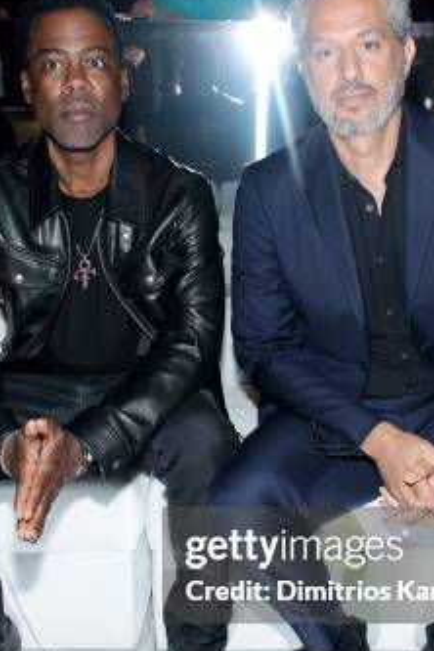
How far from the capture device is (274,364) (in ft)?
6.54

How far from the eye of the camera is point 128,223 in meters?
2.07

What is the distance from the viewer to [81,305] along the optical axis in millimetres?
2119

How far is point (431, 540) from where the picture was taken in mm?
2002

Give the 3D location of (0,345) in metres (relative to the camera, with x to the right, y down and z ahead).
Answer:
(-0.45, 0.04, 2.23)

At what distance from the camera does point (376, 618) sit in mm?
2044

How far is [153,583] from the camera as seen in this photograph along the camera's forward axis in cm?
214

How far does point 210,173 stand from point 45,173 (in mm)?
859

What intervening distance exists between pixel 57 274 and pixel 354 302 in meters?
0.59

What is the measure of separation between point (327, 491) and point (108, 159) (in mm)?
788

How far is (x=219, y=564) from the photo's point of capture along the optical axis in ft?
6.20

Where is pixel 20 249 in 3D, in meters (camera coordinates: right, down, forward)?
(-0.38, -0.15, 2.07)

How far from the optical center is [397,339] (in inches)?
78.3

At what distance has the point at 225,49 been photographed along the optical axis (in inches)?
111

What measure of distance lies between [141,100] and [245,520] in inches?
52.4

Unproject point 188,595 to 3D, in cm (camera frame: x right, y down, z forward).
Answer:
(-5, 49, 191)

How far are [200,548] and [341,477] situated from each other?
29 centimetres

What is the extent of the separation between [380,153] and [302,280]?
278 millimetres
